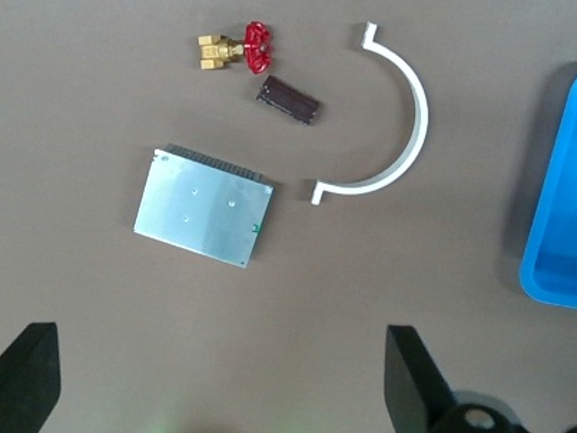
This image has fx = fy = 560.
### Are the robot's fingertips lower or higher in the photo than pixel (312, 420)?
Higher.

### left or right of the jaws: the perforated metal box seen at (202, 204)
Left.

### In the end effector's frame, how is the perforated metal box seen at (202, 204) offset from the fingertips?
1.9 inches left / 1.5 inches down / 16.7 inches forward.

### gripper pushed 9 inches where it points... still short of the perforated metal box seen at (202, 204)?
Yes.

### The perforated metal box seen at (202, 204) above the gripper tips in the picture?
Yes.

